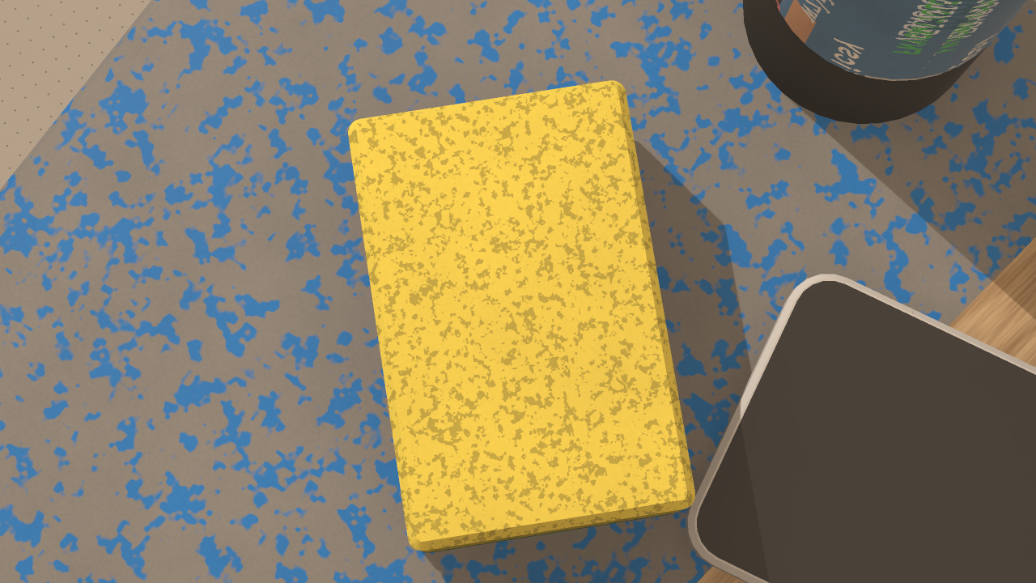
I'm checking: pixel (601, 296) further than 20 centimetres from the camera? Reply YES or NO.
YES

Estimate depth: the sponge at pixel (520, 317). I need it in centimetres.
41.0

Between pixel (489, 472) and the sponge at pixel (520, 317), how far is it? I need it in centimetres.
3.6

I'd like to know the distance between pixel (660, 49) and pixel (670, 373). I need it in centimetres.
9.2

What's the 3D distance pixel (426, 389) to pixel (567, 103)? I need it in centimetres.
7.4

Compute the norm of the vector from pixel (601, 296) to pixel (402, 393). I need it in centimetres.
5.0

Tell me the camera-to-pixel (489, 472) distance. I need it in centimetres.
40.5

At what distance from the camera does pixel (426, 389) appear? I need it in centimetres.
40.8

